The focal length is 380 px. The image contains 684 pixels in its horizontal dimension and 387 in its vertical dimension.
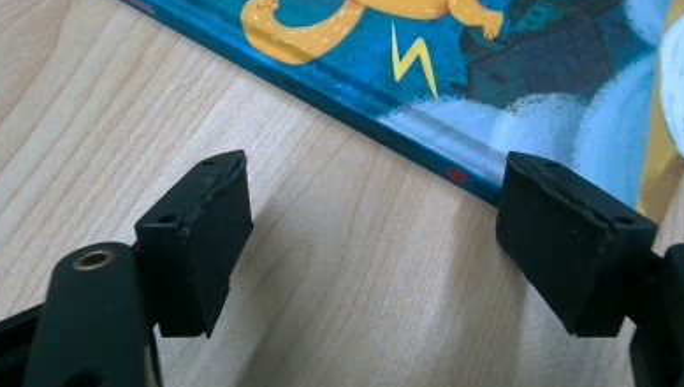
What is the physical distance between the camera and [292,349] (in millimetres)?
94

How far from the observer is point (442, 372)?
92 mm

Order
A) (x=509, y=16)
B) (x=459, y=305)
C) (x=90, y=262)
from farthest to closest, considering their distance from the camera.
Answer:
(x=509, y=16) > (x=459, y=305) > (x=90, y=262)

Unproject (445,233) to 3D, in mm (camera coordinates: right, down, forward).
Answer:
(29, 11, 107)

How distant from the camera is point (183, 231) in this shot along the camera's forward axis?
0.066 meters

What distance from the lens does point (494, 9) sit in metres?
0.121

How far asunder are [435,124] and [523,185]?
3.1cm

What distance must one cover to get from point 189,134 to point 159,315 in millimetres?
66

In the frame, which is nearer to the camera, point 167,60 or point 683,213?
point 683,213

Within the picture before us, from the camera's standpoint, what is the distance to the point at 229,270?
0.085 metres

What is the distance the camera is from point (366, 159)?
0.383 feet

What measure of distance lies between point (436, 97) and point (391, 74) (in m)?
0.015

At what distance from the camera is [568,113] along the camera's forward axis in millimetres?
105

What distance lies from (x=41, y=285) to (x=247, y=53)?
0.088m

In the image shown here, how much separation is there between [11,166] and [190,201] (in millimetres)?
84

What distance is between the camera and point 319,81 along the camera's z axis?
4.76 inches

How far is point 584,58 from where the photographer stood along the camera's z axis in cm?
11.3

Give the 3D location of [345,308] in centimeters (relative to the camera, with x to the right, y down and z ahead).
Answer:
(0.1, 3.0, 9.8)

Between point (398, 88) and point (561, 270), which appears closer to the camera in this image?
point (561, 270)

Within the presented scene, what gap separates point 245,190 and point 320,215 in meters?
0.025

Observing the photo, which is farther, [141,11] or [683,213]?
[141,11]

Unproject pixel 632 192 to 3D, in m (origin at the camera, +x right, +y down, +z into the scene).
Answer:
(0.075, 0.000, 0.096)

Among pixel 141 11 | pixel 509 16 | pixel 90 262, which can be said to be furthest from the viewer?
pixel 141 11
